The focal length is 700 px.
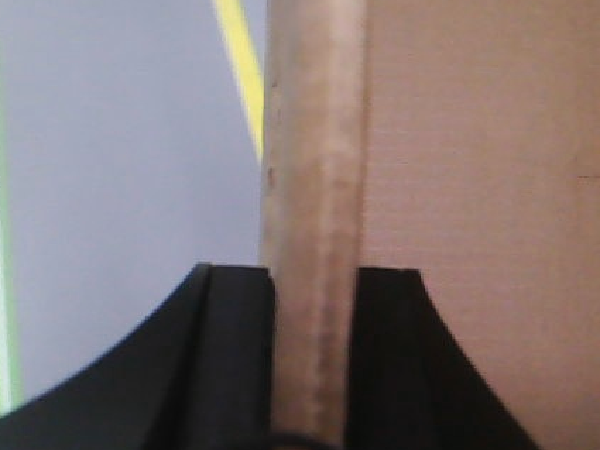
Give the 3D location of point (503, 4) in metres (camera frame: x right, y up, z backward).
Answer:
(0.094, 0.102, -0.317)

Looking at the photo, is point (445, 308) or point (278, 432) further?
point (445, 308)

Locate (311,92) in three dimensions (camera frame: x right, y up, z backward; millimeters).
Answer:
(2, 19, -96)

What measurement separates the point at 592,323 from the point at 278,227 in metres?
0.255

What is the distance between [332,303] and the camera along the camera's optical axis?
9.7cm

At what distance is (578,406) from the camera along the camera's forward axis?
32.9 cm

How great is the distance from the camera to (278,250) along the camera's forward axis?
0.344 feet

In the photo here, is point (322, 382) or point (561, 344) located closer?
point (322, 382)

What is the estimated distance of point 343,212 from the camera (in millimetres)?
96

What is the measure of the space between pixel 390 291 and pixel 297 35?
42 millimetres

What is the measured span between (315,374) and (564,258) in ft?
0.739

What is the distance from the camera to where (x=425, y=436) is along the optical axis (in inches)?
3.17

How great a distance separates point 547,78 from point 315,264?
262mm

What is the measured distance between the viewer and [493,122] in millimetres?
312

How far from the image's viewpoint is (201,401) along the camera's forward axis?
0.289 feet

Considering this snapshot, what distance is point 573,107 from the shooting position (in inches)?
12.59
